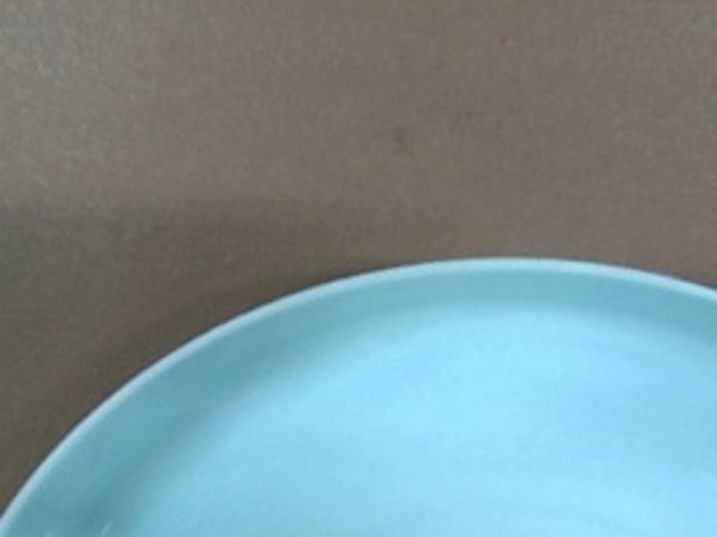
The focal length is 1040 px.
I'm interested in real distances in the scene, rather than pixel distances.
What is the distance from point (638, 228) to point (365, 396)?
5.0cm

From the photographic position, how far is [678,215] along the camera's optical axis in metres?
0.159

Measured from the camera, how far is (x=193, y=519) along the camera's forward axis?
16.8 cm

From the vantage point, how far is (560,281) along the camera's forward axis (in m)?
0.145

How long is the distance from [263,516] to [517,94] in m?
0.078

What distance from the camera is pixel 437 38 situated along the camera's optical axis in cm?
16.1

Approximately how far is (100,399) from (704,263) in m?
0.100

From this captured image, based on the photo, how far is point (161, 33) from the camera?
166mm

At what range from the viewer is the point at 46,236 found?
0.171m

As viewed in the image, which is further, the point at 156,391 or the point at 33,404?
the point at 33,404

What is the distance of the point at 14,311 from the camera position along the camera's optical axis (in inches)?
6.81

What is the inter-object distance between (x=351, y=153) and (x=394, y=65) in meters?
0.015

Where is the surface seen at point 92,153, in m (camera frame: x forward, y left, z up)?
(0.169, 0.043, 0.018)

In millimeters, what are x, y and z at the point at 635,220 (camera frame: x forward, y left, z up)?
(160, -43, 7)

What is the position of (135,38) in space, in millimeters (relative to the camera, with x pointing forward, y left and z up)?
(167, 35, 36)

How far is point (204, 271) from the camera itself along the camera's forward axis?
16.9 centimetres

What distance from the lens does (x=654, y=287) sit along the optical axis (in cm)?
14.1

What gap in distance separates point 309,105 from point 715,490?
88 mm
